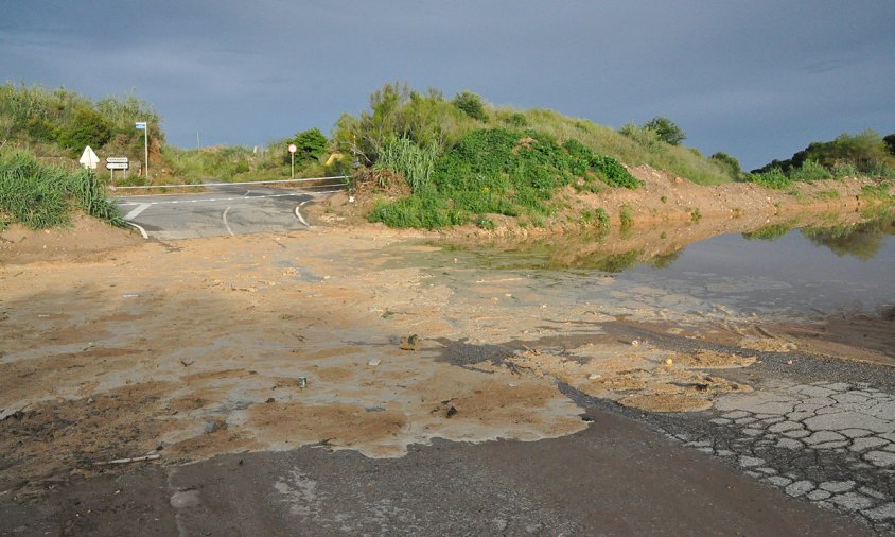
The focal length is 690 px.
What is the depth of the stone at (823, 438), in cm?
552.0
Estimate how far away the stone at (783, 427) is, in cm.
578.5
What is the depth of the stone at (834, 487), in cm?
471.1
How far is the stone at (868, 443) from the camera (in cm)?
534.2
